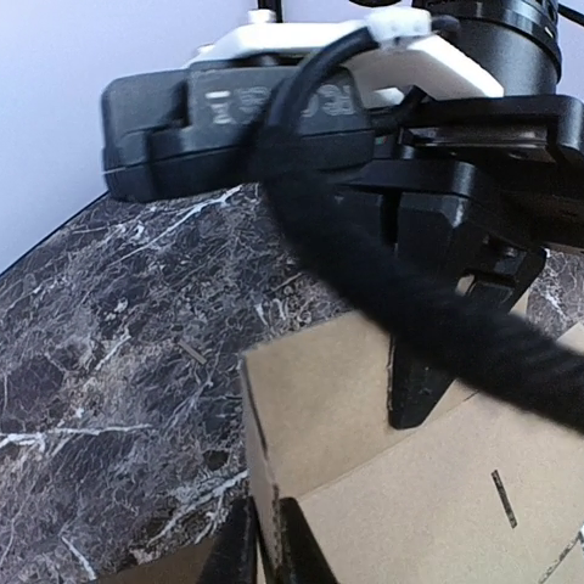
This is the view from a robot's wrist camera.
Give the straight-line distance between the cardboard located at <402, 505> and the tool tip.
6.9 cm
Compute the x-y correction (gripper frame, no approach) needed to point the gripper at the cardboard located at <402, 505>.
4.9 cm right, then 3.9 cm down
